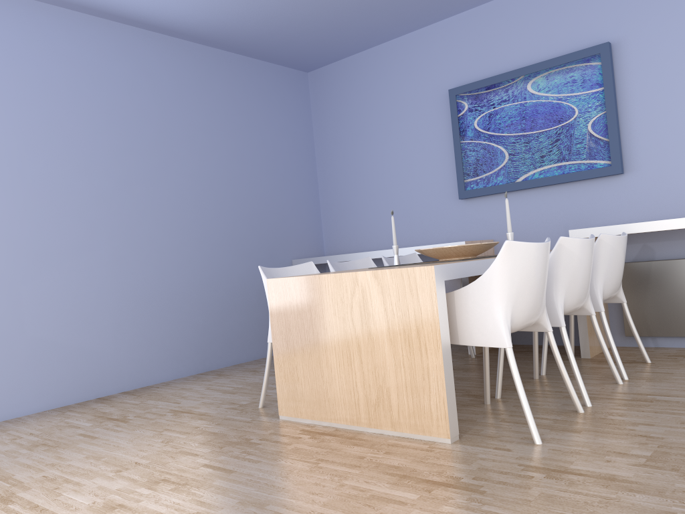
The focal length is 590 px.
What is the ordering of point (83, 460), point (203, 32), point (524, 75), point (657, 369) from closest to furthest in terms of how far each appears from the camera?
point (83, 460), point (657, 369), point (524, 75), point (203, 32)

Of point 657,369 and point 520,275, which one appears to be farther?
point 657,369

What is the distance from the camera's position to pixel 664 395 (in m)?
2.80

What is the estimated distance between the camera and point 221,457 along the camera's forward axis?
8.14 ft

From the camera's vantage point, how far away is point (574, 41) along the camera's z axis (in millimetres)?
4250

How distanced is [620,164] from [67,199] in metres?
3.75

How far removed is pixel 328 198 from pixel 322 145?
1.74 ft

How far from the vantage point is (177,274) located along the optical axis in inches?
182

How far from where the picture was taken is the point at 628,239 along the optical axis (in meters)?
4.09

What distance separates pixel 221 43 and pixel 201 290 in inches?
81.6

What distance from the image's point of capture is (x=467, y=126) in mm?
4753

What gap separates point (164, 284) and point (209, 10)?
205cm

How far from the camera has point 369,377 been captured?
2.63m

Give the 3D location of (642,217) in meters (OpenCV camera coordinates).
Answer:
(2.03, -0.27, 4.02)

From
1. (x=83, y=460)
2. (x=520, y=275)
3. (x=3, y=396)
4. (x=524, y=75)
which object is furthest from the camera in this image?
(x=524, y=75)

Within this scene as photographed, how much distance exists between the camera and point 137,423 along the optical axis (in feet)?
10.6

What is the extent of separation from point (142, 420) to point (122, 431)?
200mm

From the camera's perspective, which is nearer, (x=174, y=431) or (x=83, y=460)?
(x=83, y=460)

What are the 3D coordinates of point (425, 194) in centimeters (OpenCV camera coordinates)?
(71, -54, 513)

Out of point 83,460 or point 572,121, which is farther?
point 572,121

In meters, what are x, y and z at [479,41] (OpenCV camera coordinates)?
(1.09, -1.72, 4.72)

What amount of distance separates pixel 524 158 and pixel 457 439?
2682mm

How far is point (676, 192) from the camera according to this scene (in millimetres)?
3880
